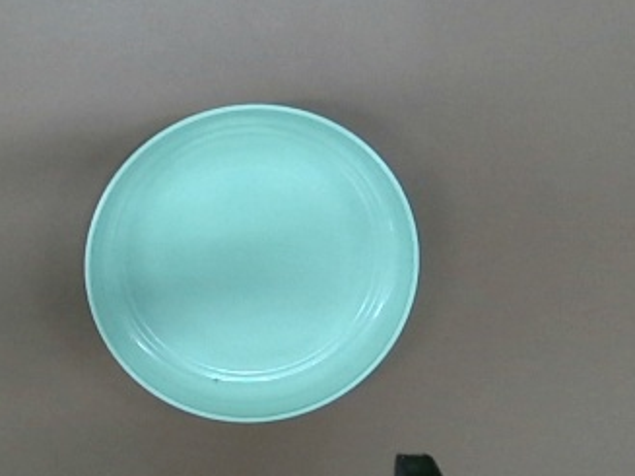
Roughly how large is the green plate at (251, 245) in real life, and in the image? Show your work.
Actual size ~ 19.7 cm
Edges: (86, 263), (418, 263)
Size in pixels = 418 - 86 = 332 px
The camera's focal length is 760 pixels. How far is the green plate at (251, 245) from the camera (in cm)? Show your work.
Depth = focal length * actual size / size in pixels = 760 * 19.7 / 332 = 45.1 cm
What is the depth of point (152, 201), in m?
0.453
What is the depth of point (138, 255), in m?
0.460
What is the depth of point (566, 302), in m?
0.488
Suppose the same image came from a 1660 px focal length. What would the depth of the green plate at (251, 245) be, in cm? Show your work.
Depth = focal length * actual size / size in pixels = 1660 * 19.7 / 332 = 98.5 cm
